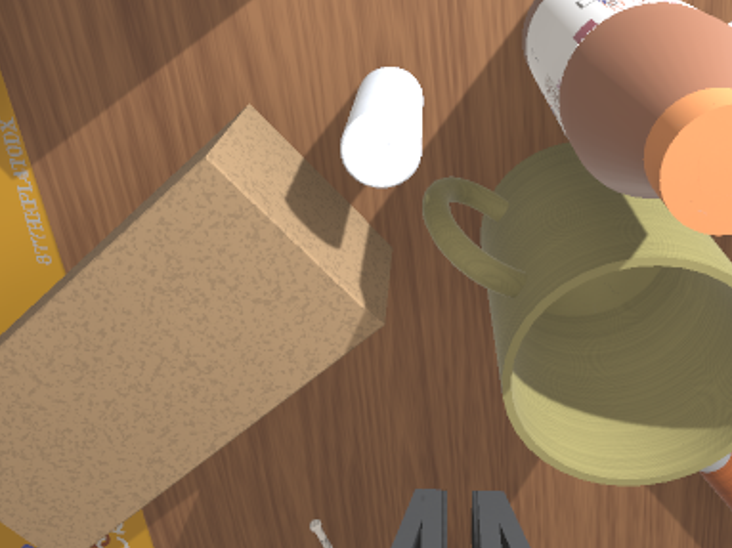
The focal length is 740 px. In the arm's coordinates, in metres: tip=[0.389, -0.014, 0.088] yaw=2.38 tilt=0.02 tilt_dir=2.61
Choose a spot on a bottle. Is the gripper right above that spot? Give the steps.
Bottle: at (662, 100)
Spot straight below the gripper: (446, 250)
Error right in the picture ≈ 0.048 m
Error up in the picture ≈ 0.064 m
Picture right, in the arm's axes = (cos(yaw), sin(yaw)) = (cos(2.38), sin(2.38)) = (-0.724, 0.690)
Picture up, in the arm's axes = (-sin(yaw), cos(yaw)) = (-0.690, -0.724)
Move = error right * picture right + error up * picture up = 0.048 * (-0.724, 0.690) + 0.064 * (-0.690, -0.724) = (-0.079, -0.013) m
New position = tip + move = (0.389, -0.014) + (-0.079, -0.013) = (0.310, -0.027) m
Length of the move = sqrt((-0.079)^2 + (-0.013)^2) = 0.080 m
Lined up (within 0.02 m)? 0.080 >= 0.02, so no
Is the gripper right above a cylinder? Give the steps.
Cylinder: at (385, 128)
Spot straight below the gripper: (446, 250)
Error right in the picture ≈ -0.020 m
Error up in the picture ≈ 0.036 m
Picture right, in the arm's axes = (cos(yaw), sin(yaw)) = (cos(2.38), sin(2.38)) = (-0.724, 0.690)
Picture up, in the arm's axes = (-sin(yaw), cos(yaw)) = (-0.690, -0.724)
Move = error right * picture right + error up * picture up = -0.020 * (-0.724, 0.690) + 0.036 * (-0.690, -0.724) = (-0.010, -0.040) m
New position = tip + move = (0.389, -0.014) + (-0.010, -0.040) = (0.379, -0.054) m
Length of the move = sqrt((-0.010)^2 + (-0.040)^2) = 0.041 m
Lined up (within 0.02 m)? 0.041 >= 0.02, so no
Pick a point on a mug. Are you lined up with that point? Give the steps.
Mug: at (616, 337)
Spot straight below the gripper: (446, 250)
Error right in the picture ≈ 0.077 m
Error up in the picture ≈ -0.073 m
Picture right, in the arm's axes = (cos(yaw), sin(yaw)) = (cos(2.38), sin(2.38)) = (-0.724, 0.690)
Picture up, in the arm's axes = (-sin(yaw), cos(yaw)) = (-0.690, -0.724)
Move = error right * picture right + error up * picture up = 0.077 * (-0.724, 0.690) + (-0.073) * (-0.690, -0.724) = (-0.005, 0.106) m
New position = tip + move = (0.389, -0.014) + (-0.005, 0.106) = (0.384, 0.092) m
Length of the move = sqrt((-0.005)^2 + 0.106^2) = 0.106 m
Lined up (within 0.02 m)? 0.106 >= 0.02, so no
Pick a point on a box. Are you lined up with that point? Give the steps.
Box: at (161, 344)
Spot straight below the gripper: (446, 250)
Error right in the picture ≈ -0.108 m
Error up in the picture ≈ -0.052 m
Picture right, in the arm's axes = (cos(yaw), sin(yaw)) = (cos(2.38), sin(2.38)) = (-0.724, 0.690)
Picture up, in the arm's axes = (-sin(yaw), cos(yaw)) = (-0.690, -0.724)
Move = error right * picture right + error up * picture up = -0.108 * (-0.724, 0.690) + (-0.052) * (-0.690, -0.724) = (0.114, -0.037) m
New position = tip + move = (0.389, -0.014) + (0.114, -0.037) = (0.503, -0.051) m
Length of the move = sqrt(0.114^2 + (-0.037)^2) = 0.120 m
Lined up (within 0.02 m)? 0.120 >= 0.02, so no
